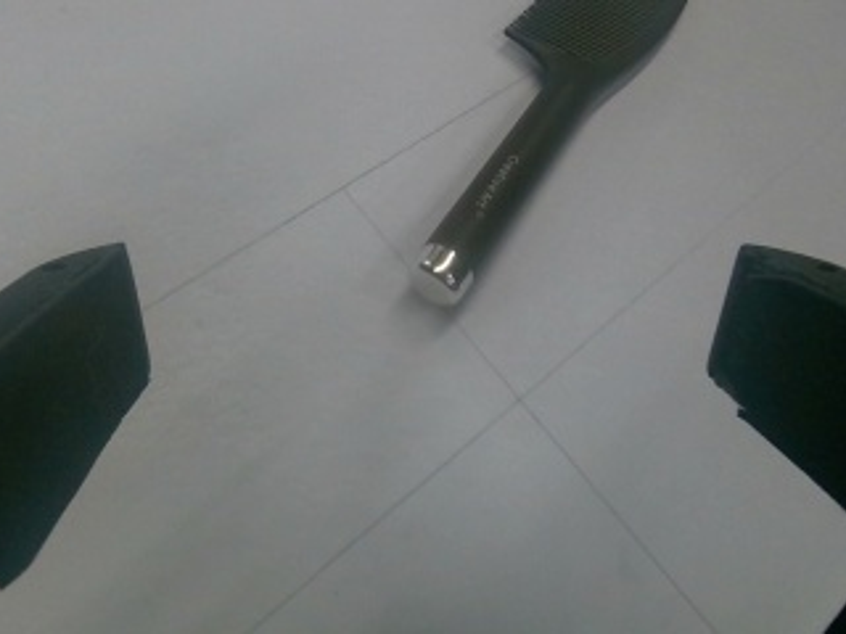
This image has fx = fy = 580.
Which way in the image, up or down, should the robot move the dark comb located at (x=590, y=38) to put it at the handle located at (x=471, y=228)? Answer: down
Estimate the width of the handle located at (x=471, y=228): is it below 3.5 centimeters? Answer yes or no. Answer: yes
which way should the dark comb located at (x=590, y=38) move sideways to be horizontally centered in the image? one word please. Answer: left
